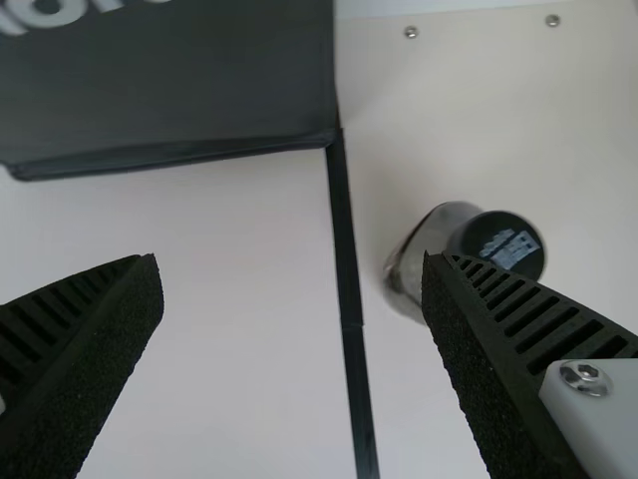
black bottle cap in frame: yes
